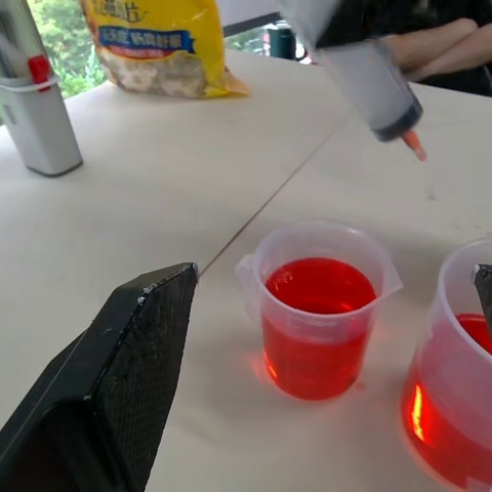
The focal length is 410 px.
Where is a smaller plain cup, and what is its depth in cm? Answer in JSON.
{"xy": [313, 351], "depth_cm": 21.5}
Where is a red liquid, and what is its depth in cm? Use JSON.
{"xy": [320, 286], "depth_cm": 25.3}
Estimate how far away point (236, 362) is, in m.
0.268
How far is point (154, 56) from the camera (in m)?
0.534
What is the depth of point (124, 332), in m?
0.065
